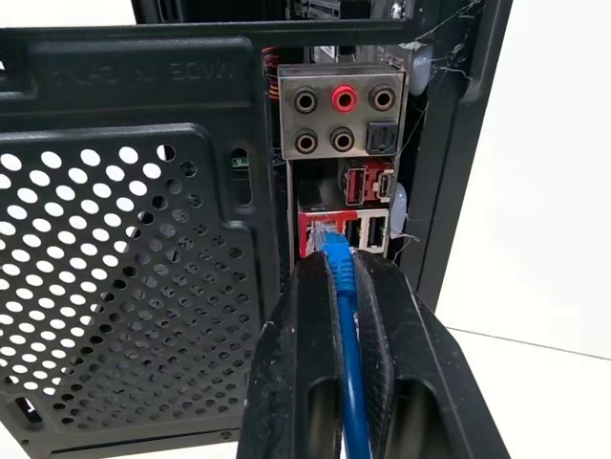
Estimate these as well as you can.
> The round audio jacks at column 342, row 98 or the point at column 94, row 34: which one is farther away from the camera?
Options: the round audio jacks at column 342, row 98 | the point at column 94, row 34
the round audio jacks at column 342, row 98
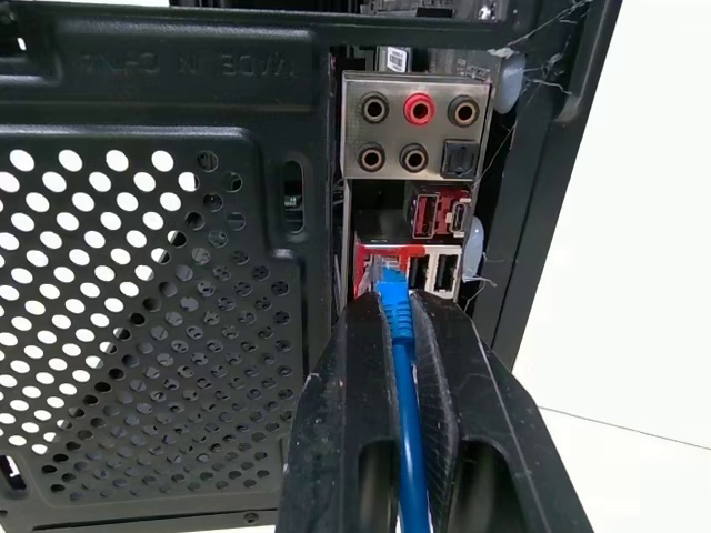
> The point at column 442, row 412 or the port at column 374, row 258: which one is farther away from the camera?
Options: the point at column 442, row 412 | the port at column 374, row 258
the port at column 374, row 258
